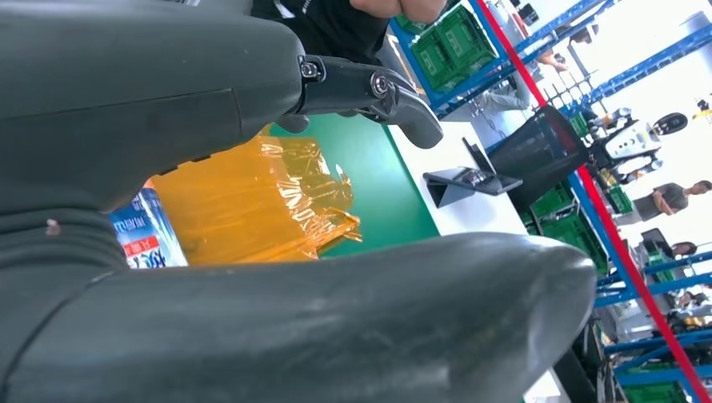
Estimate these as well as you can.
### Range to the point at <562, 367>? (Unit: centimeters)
84.6 centimeters

